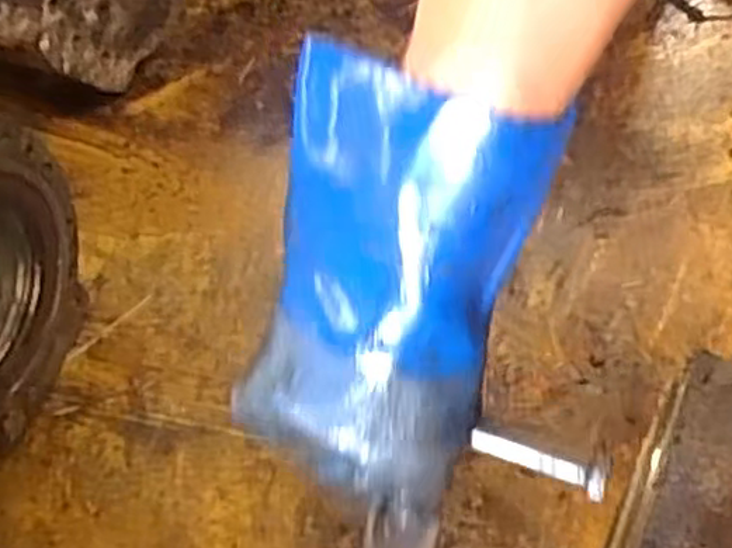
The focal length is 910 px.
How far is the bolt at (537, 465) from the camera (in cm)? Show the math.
Endpoints: (471, 433), (605, 488)
Actual size ≈ 6.0 cm
Apparent size = √((605 − 471)² + (488 − 433)²) = 145 px
Depth = focal length × actual size / apparent size = 910 × 6.0 / 145 = 37.7 cm
